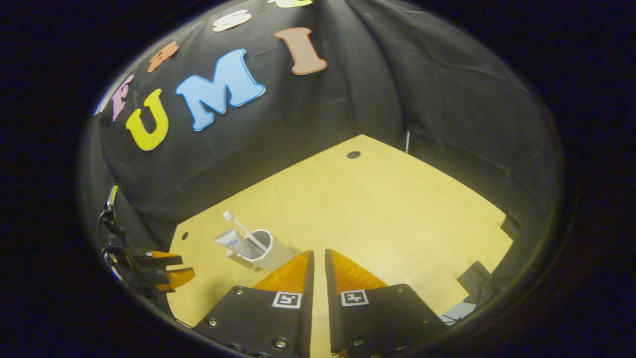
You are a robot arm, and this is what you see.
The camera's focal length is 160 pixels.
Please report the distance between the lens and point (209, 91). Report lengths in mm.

About 409 millimetres.

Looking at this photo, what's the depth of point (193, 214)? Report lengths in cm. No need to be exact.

About 70 centimetres.

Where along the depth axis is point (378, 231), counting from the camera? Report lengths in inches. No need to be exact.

About 13 inches.

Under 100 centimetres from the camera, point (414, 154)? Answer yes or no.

Yes.

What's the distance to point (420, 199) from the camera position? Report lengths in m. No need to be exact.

About 0.36 metres.

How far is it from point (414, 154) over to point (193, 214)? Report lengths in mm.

About 1345 millimetres.

